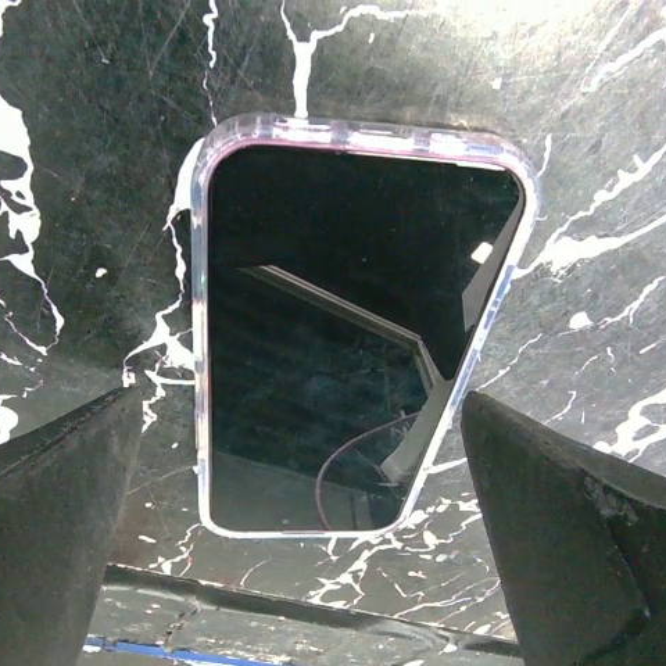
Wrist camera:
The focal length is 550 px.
To line the gripper up with the phone seen at [355, 246], it needs to move 0.5 inches right.
The phone seen at [355, 246] lies ahead of the gripper tips, along the gripper axis, by 0.6 inches.
